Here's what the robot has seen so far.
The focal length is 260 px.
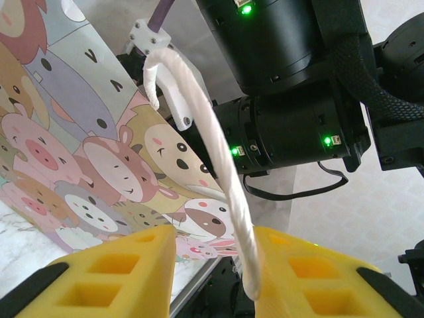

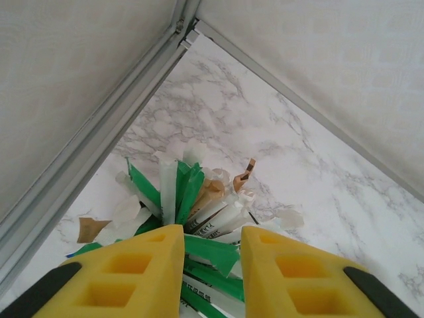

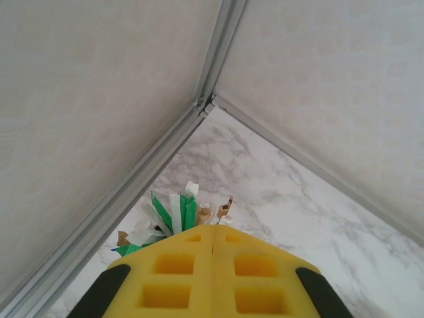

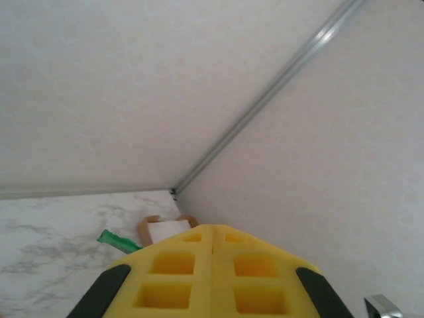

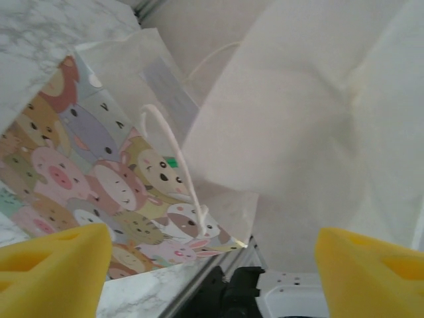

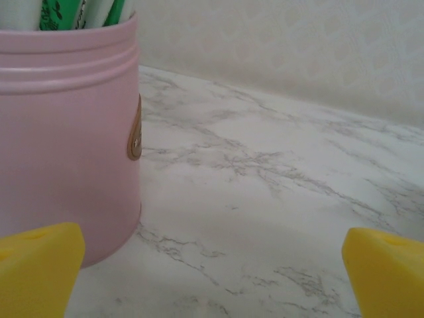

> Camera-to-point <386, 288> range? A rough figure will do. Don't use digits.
Seventy-two millimetres.
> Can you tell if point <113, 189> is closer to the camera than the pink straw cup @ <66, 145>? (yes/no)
No.
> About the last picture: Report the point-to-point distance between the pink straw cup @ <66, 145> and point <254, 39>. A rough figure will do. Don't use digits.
Four hundred three millimetres.
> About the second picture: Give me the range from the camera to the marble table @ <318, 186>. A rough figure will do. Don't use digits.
Four hundred sixty-two millimetres.
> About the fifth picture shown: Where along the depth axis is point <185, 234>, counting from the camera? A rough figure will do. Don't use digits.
Two hundred thirty-three millimetres.
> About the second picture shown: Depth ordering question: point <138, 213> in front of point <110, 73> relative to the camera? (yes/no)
Yes.
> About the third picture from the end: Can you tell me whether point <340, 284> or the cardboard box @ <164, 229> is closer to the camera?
Point <340, 284>.
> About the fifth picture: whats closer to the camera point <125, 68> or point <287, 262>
Point <125, 68>.
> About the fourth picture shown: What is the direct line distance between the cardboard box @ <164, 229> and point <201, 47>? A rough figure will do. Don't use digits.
Five hundred forty-eight millimetres.
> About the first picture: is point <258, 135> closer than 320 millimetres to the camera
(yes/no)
Yes.
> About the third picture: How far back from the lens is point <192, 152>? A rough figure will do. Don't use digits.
Five hundred twenty-eight millimetres.
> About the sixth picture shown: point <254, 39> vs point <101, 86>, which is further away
Point <254, 39>.
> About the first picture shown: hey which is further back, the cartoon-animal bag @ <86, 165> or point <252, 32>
The cartoon-animal bag @ <86, 165>.
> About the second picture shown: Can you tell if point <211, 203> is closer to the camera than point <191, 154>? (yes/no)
No.
